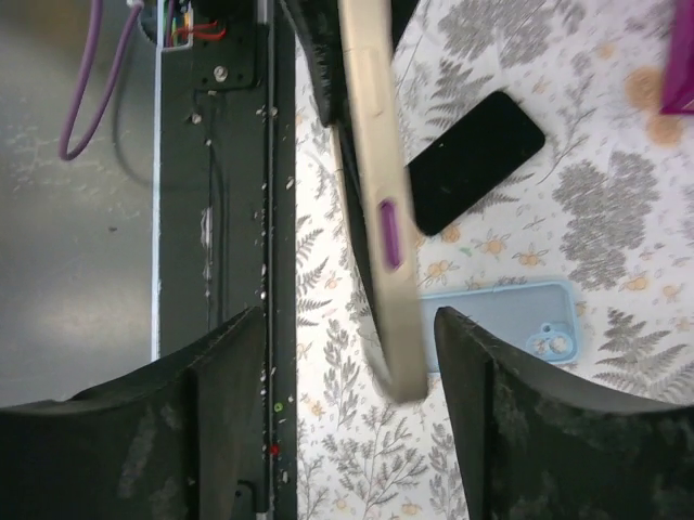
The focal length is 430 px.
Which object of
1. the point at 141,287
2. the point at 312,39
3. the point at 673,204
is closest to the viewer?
the point at 312,39

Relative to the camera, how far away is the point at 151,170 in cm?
46.4

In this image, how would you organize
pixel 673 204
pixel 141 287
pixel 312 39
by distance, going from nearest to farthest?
pixel 312 39 < pixel 673 204 < pixel 141 287

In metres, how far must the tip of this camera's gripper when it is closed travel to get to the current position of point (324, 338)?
0.285

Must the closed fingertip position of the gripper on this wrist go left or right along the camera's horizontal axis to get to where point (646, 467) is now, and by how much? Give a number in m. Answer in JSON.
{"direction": "right", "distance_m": 0.035}

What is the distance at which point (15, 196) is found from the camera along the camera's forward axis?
1.613ft

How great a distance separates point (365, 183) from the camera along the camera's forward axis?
0.114m

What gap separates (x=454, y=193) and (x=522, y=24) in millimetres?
177

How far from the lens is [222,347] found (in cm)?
10.6

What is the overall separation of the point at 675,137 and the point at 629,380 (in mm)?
225

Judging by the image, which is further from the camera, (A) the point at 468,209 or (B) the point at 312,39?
(A) the point at 468,209

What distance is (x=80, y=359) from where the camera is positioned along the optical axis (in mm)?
470

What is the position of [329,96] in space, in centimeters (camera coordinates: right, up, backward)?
(-0.8, 6.2, -15.5)

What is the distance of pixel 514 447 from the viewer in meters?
0.078

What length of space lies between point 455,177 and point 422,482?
0.972 feet

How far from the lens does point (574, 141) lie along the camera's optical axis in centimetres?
39.5

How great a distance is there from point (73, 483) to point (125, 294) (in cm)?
46.1

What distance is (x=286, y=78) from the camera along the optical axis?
17.58 inches

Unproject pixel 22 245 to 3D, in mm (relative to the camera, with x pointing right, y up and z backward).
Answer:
(-382, 22, -488)

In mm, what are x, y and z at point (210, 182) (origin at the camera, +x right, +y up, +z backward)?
(-150, 88, -452)

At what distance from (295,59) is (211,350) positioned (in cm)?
41.7

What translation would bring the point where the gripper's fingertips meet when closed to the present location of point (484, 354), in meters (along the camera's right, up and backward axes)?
(0.032, -0.001, 0.052)

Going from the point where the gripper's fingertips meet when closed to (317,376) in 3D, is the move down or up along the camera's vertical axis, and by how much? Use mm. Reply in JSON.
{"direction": "down", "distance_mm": 93}

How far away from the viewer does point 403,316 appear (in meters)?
0.118

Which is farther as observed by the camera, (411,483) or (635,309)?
(411,483)

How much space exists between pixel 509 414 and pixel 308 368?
1.198ft
